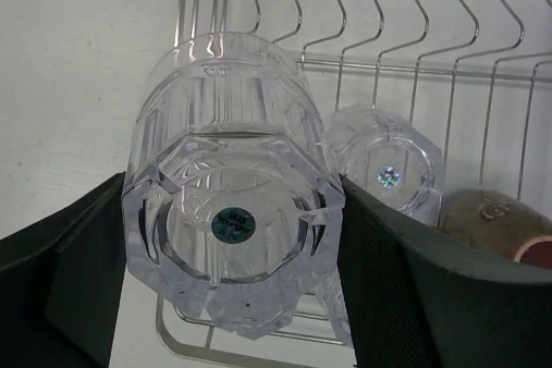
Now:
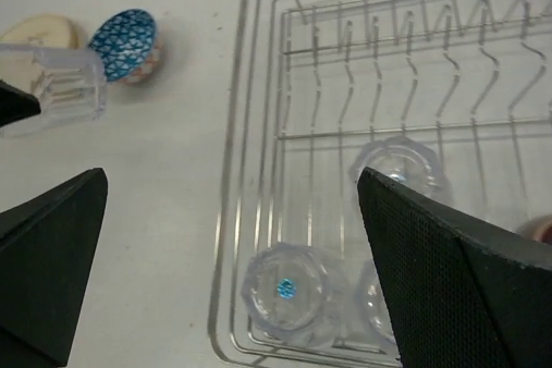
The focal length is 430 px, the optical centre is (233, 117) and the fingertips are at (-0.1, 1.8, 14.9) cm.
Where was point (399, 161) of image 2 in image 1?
[397, 154]
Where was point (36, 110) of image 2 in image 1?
out of view
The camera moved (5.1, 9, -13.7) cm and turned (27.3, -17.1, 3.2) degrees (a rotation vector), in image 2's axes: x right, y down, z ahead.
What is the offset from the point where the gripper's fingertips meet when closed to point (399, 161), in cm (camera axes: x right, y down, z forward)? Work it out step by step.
Same point in image 1: (397, 154)
Lens distortion: small
With the camera's turn undone = (397, 154) rotated by (-27.3, 17.1, -3.2) degrees = (636, 406)
Disparity in y = 406 - 161 = 245 px
Pixels from centre = 406 - 117 = 289 px
Depth = (focal length * move down - pixels from centre * move ahead) / disparity = (430 * 9 - 289 * (-13.7)) / 245 = (3870 - (-3959.3)) / 245 = 7829.3 / 245 = 32.0 cm
Right of the camera = (x - centre x) * depth / focal length = (399 - 233) * 32.0 / 430 = 12.4 cm
Down from the camera = (y - centre y) * depth / focal length = (161 - 117) * 32.0 / 430 = 3.3 cm
From the fingertips = (right, down, depth) - fingertips = (12.4, 3.3, 32.0) - (-0.1, 1.8, 14.9) = (12.5, 1.5, 17.1) cm
Between the fingers? no
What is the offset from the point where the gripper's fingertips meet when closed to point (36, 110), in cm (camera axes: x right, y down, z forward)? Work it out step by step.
Same point in image 1: out of view, so can't triangulate
Depth by eye: about 30.8 cm
Right of the camera = (x - centre x) * depth / focal length = (36 - 233) * 30.8 / 430 = -14.1 cm
Down from the camera = (y - centre y) * depth / focal length = (110 - 117) * 30.8 / 430 = -0.5 cm
From the fingertips = (right, down, depth) - fingertips = (-14.1, -0.5, 30.8) - (-0.1, 1.8, 14.9) = (-14.0, -2.3, 15.9) cm
Between the fingers? no
